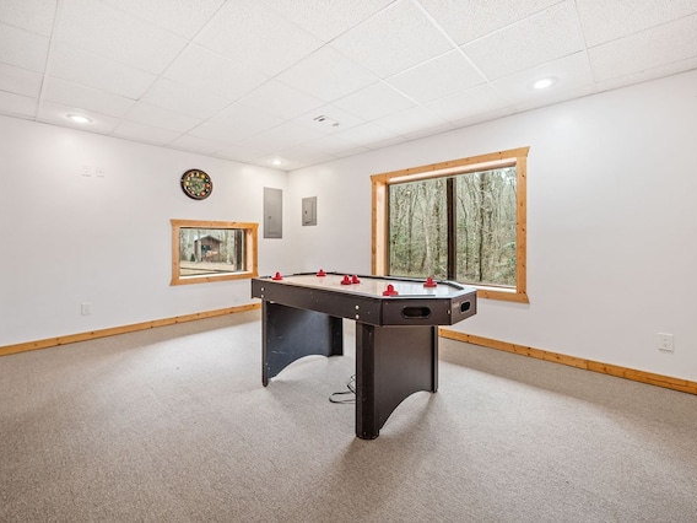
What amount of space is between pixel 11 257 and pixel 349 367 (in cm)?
383

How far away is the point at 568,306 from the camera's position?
129 inches

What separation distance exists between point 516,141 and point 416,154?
126cm

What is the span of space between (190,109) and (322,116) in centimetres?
136

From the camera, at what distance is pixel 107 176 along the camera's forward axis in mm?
4263

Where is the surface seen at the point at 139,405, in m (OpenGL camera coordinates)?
(-1.54, -1.06, -2.46)

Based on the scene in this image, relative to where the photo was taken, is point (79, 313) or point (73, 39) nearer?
point (73, 39)

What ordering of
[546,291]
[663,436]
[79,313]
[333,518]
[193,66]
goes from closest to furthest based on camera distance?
[333,518] < [663,436] < [193,66] < [546,291] < [79,313]

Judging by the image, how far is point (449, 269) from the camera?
4.43 meters

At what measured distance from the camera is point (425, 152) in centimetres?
437

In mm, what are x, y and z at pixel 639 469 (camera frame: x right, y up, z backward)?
(1564, -1115, -1780)

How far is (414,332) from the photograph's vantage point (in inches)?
95.7

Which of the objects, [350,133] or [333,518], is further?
[350,133]

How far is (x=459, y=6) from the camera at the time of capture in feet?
6.46

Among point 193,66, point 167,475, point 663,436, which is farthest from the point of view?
point 193,66

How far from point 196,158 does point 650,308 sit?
226 inches

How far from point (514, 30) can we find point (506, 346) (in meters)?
2.96

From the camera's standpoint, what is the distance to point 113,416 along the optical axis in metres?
2.30

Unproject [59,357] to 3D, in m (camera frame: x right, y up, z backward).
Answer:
(-2.99, -1.00, -3.46)

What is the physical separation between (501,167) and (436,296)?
256cm

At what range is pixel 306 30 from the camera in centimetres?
218

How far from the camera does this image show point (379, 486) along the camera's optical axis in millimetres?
1655

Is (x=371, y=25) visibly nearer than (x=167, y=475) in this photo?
No
